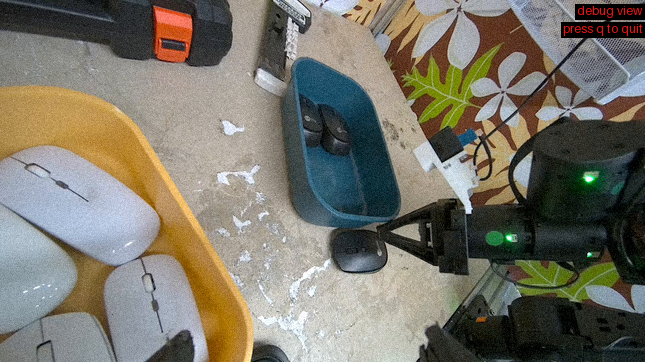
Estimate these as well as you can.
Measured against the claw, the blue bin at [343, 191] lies right.
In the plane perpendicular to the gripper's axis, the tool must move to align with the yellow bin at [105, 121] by 168 millimetres to the left and 60 millimetres up.
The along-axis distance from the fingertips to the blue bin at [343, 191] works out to 300 millimetres.
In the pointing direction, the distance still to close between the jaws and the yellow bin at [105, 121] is 138 millimetres.
